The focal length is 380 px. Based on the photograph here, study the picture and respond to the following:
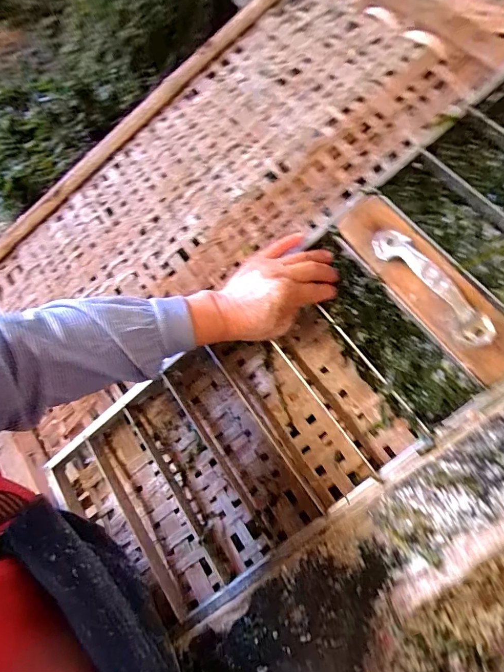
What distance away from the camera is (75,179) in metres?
0.593

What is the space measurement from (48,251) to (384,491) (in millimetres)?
560

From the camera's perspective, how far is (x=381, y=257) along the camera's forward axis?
1.278 feet

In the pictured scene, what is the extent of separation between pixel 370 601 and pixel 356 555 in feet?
0.120

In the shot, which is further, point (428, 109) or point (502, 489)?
point (428, 109)

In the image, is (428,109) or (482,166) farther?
(428,109)

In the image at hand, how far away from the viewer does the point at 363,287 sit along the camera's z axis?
0.400m

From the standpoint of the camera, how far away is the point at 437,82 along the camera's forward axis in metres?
0.456

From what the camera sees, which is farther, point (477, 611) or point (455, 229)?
point (455, 229)

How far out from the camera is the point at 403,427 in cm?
37.6

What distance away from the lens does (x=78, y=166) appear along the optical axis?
1.986 ft

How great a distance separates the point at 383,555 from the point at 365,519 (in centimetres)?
3.2

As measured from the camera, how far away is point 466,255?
0.384 metres

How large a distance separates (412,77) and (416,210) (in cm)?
18.5

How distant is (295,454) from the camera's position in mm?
401

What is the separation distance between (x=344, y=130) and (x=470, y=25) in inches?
7.36

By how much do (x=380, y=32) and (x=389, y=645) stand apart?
2.216ft

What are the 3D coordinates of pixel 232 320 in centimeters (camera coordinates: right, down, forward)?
(-2.0, -1.5, 37.7)

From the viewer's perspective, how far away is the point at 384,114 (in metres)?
0.457

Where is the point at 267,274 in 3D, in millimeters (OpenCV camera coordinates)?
(15, -61, 376)

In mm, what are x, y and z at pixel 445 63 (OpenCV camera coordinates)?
(233, -327, 461)

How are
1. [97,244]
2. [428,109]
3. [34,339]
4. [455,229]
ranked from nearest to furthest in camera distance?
1. [34,339]
2. [455,229]
3. [428,109]
4. [97,244]

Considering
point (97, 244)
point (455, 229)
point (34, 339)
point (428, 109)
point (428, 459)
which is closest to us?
point (34, 339)
